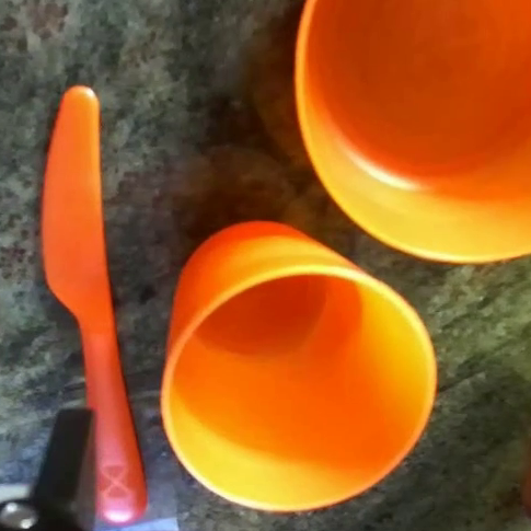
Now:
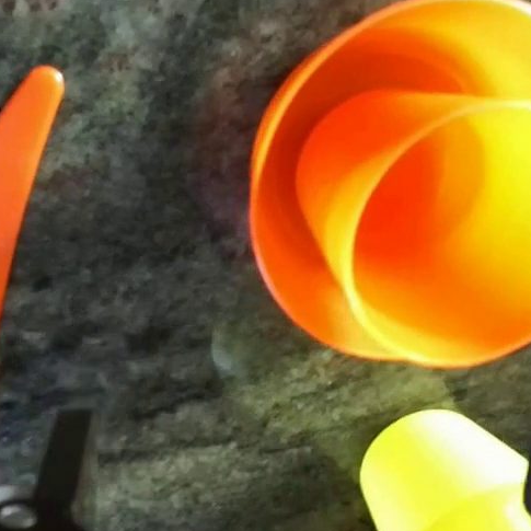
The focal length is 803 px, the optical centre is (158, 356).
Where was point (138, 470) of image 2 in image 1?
hidden
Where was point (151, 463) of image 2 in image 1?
hidden
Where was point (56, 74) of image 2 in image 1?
[87, 91]
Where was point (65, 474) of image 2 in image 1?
on the gripper
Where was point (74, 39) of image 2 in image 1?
[92, 50]
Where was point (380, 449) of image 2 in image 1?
out of view
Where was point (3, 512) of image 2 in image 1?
on the gripper
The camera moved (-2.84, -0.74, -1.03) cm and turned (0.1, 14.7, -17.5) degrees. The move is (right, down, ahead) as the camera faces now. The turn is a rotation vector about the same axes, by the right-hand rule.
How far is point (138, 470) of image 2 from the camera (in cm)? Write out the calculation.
In image 1: hidden, so can't triangulate
Depth: about 34.5 cm
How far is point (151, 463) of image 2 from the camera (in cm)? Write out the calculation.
In image 1: hidden, so can't triangulate
Depth: about 34.4 cm
